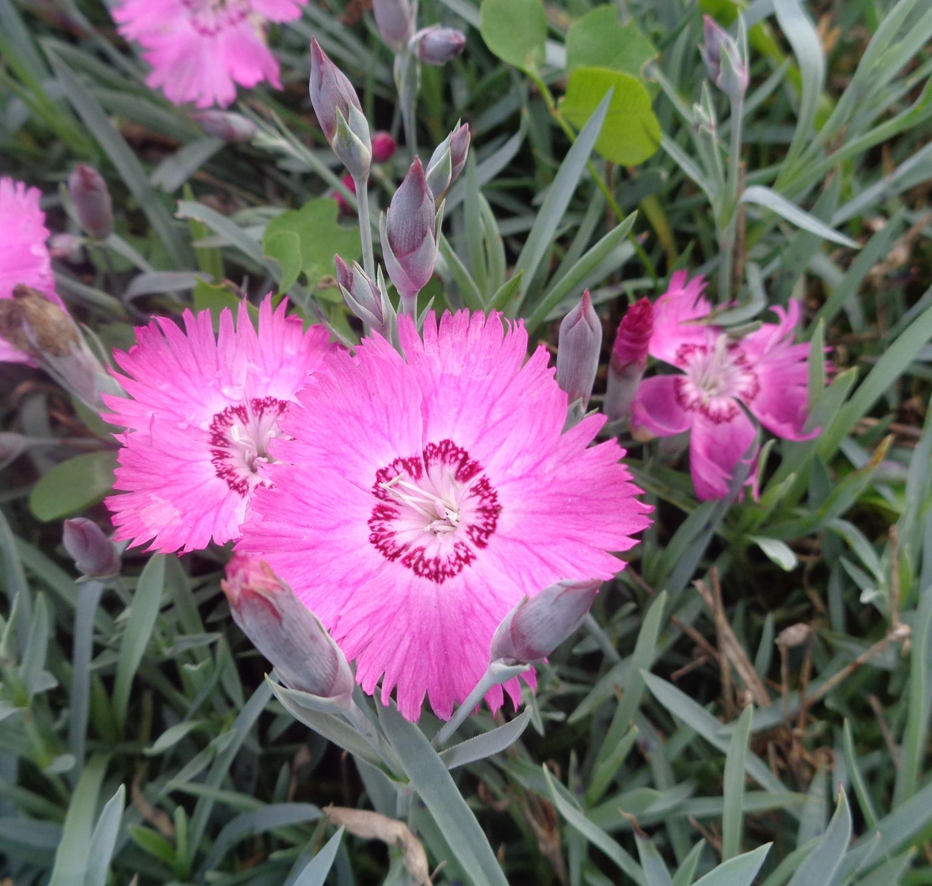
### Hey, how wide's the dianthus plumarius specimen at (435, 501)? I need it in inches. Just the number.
1.3

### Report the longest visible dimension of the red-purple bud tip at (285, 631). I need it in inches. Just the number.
0.6

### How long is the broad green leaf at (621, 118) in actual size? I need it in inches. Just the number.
0.6

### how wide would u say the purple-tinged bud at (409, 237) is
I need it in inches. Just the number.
0.2

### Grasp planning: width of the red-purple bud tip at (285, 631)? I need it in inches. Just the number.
0.2

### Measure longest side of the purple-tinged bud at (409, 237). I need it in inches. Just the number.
0.6

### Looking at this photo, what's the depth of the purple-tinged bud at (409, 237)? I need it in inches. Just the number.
4.5

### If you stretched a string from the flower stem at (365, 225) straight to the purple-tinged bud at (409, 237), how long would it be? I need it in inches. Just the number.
0.3

